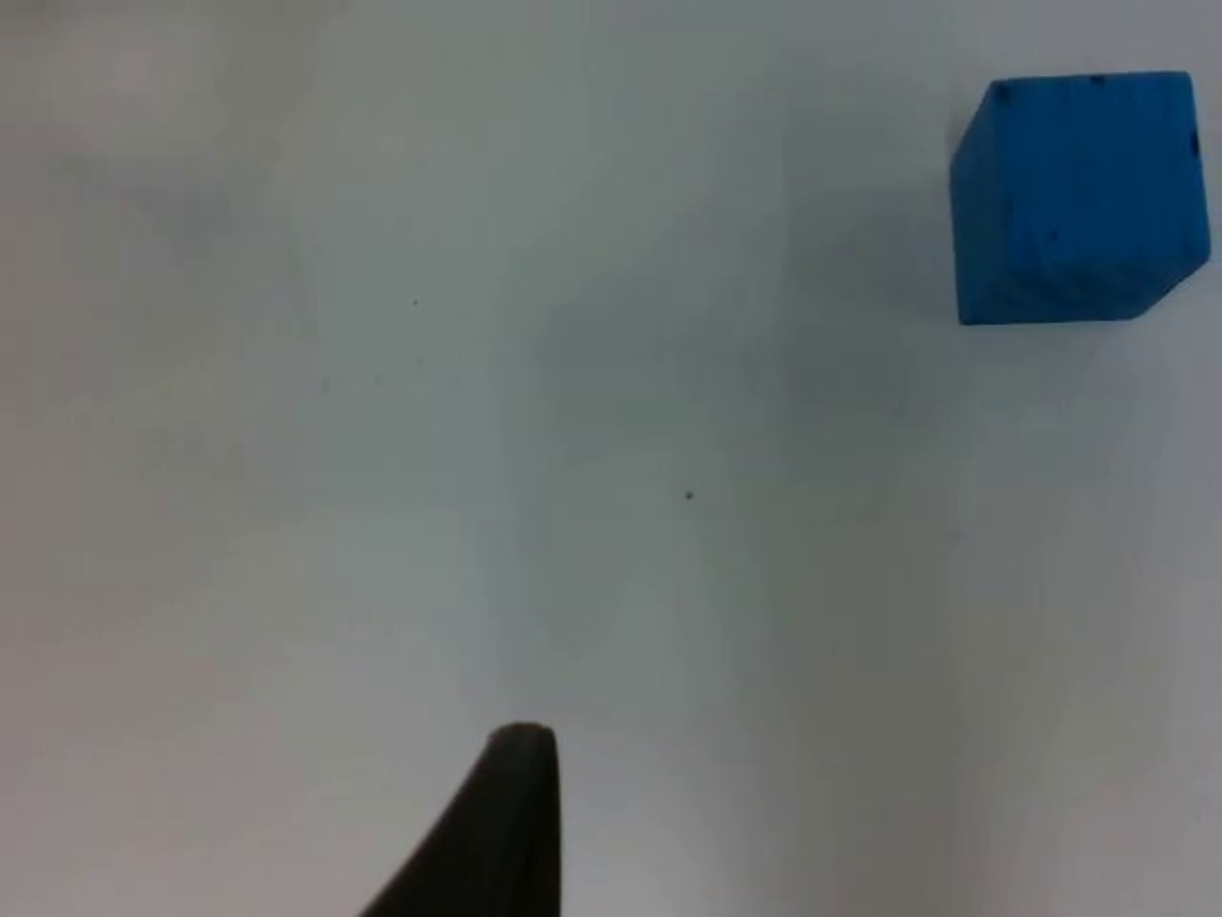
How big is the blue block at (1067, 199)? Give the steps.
Actual size ~ 6.7 cm
Edge pixels: (951, 205), (1203, 192)
Size in the image = sqrt((1203 - 951)**2 + (205 - 192)**2) = 252 px
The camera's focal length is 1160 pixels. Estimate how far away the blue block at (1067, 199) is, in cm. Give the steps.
Distance = focal length * actual size / size in the image = 1160 * 6.7 / 252 = 30.8 cm
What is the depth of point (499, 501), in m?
0.335
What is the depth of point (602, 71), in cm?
35.8
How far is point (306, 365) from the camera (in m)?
0.348
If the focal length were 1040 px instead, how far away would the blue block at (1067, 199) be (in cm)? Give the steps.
Distance = focal length * actual size / size in the image = 1040 * 6.7 / 252 = 27.7 cm
